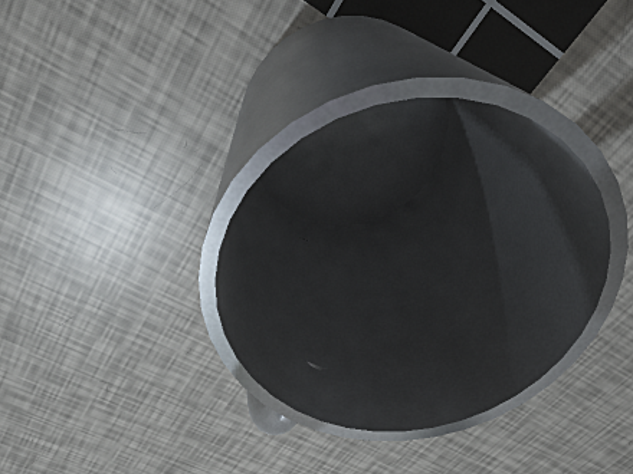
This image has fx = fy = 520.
The range offset of the point at 317,466 beyond the mug at 403,239 is 9.1 cm.
In the depth comparison of the point at 320,273 and the point at 36,280, the closer one is the point at 320,273.
The distance separating the mug at 403,239 and the point at 320,273 is roughly 3.5 cm.
The point at 222,265 is at a depth of 10.8 cm.
Between the point at 275,211 and the point at 230,444, the one closer to the camera is the point at 275,211.
